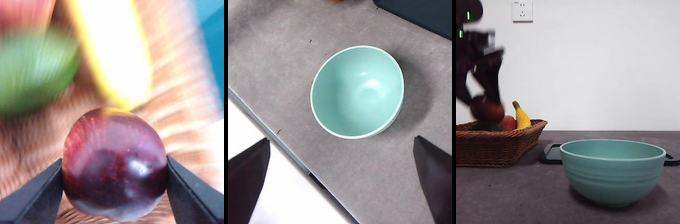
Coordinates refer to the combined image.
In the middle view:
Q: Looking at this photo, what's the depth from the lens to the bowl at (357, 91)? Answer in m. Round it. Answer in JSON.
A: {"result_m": 0.38}
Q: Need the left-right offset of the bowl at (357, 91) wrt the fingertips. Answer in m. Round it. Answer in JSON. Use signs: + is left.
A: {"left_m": -0.02}
